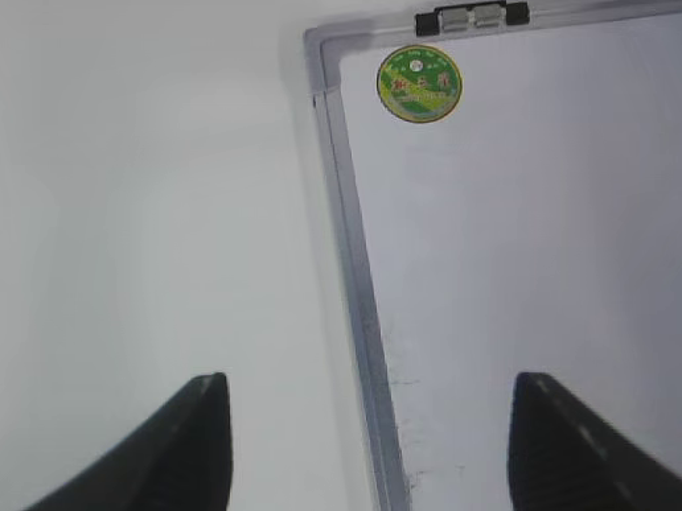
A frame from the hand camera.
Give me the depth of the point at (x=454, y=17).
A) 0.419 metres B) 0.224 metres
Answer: A
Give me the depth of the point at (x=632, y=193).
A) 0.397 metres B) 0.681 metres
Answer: A
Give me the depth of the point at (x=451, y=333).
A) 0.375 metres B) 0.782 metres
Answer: A
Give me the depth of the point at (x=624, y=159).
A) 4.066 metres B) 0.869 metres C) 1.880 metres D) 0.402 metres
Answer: D
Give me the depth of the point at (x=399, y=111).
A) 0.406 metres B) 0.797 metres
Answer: A
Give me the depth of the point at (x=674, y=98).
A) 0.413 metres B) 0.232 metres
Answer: A
